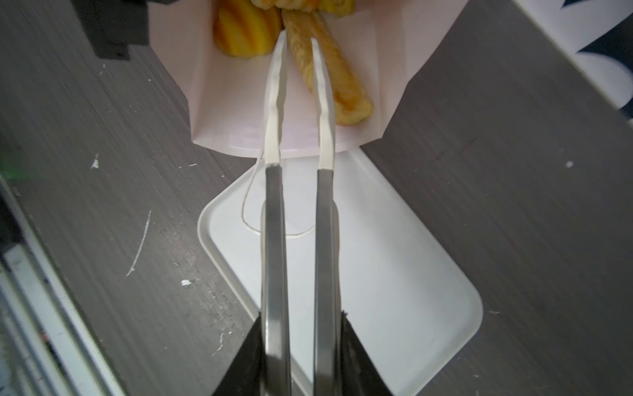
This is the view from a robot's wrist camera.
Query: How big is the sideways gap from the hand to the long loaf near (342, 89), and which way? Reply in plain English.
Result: 4.3 centimetres right, more or less.
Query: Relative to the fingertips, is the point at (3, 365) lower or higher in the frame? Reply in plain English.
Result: The point at (3, 365) is lower in the frame.
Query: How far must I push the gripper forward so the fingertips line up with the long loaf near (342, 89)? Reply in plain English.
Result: Around 18.7 centimetres forward.
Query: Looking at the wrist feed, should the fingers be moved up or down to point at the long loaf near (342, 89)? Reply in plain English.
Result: Direction: up.
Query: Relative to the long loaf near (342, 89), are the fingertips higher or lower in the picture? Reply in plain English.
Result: In the picture, the fingertips appear lower than the long loaf near (342, 89).
